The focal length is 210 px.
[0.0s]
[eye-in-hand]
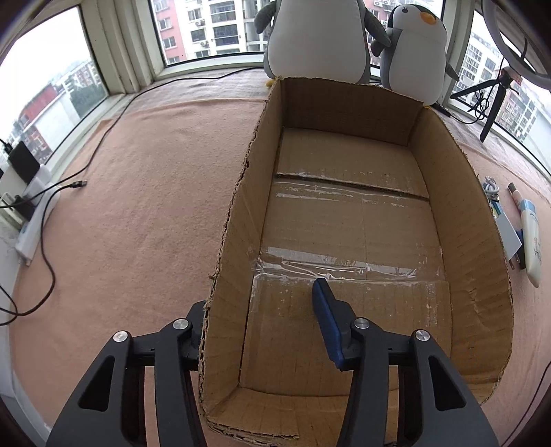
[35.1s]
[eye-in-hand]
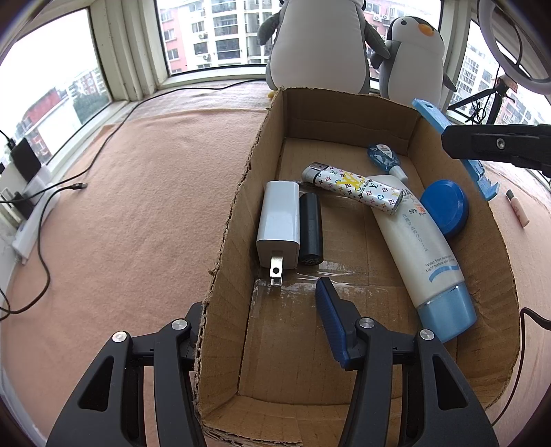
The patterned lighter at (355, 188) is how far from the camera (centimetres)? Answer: Somewhere near 14.2 cm.
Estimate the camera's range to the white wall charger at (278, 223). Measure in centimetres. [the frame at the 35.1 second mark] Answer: Somewhere near 11.6 cm.
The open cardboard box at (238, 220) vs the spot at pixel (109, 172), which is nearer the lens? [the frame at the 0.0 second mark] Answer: The open cardboard box at (238, 220), by the look of it.
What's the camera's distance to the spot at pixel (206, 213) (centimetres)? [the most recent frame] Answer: Looks like 17.1 cm.
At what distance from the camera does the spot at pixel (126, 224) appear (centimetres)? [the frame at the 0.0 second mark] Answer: Looks like 16.8 cm.
